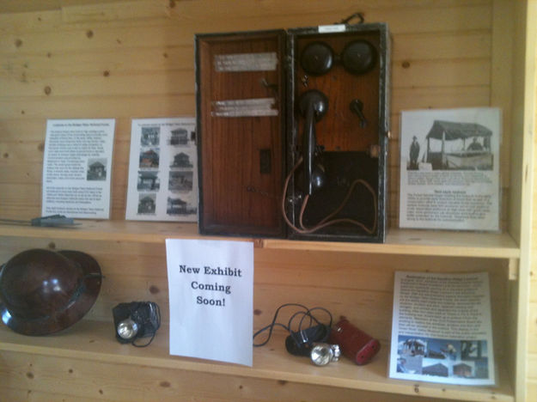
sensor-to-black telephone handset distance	1.4 m
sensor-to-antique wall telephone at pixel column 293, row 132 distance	1.4 m
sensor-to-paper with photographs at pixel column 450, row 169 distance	1.5 m
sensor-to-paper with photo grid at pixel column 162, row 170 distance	1.7 m
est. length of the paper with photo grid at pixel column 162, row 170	0.3 m
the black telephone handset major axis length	0.2 m
